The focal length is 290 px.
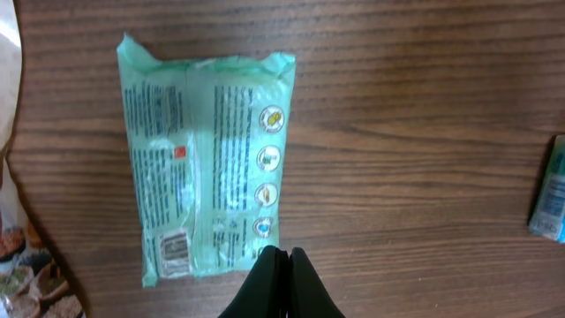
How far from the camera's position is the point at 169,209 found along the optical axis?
141mm

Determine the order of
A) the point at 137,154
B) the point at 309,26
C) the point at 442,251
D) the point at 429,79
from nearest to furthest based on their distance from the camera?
1. the point at 137,154
2. the point at 309,26
3. the point at 429,79
4. the point at 442,251

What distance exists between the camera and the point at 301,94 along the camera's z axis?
0.530ft

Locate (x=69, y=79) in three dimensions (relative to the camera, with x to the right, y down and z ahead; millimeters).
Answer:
(-103, -38, 136)

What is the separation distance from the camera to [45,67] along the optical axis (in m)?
0.133

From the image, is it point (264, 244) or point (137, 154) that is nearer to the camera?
point (137, 154)

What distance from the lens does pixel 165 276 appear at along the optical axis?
153 mm

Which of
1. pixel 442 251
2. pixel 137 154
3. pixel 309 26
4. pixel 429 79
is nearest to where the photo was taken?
pixel 137 154

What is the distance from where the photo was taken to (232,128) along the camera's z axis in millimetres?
133

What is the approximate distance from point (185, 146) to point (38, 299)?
10.6 cm

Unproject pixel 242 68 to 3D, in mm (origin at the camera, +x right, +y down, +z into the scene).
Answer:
(-19, -41, 129)

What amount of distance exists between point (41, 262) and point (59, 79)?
9.2cm

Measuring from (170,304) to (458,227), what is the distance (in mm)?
207

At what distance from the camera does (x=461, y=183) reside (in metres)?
0.201

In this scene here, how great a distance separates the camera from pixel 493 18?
174mm

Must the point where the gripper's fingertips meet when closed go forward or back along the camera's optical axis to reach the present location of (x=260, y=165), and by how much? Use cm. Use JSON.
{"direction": "forward", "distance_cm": 4.6}

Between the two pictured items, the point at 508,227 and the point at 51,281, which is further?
the point at 508,227

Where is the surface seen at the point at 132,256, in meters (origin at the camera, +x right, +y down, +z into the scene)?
(-0.087, 0.056, 0.165)

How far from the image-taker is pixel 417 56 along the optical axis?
17.0 centimetres

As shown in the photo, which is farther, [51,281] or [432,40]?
[432,40]

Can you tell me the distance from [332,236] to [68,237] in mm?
154

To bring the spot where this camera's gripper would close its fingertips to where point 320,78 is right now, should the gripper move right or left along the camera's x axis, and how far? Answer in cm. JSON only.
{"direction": "right", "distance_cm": 2.1}

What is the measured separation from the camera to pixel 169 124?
126 millimetres

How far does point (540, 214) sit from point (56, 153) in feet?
1.046

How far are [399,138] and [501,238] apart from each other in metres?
0.131

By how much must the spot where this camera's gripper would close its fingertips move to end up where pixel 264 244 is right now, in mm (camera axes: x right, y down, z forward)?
(-10, 12, 61)

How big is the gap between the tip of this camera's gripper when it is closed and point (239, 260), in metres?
0.070
